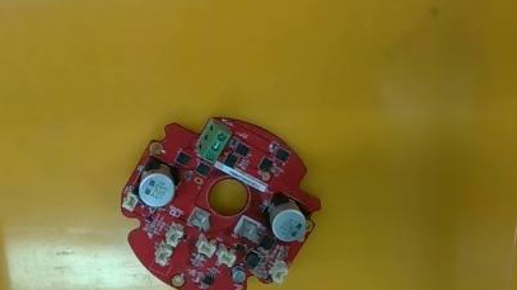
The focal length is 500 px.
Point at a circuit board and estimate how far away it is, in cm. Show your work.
Position in the image: (220, 206)
Endpoints: (139, 164), (297, 252)
Size in pixels = sqrt((297 - 139)**2 + (252 - 164)**2) = 181 px
Actual size ~ 8.8 cm
Distance = focal length * actual size / size in pixels = 500 * 8.8 / 181 = 24.3 cm
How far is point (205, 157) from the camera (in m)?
0.231
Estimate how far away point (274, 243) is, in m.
0.240
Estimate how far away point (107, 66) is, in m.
0.227
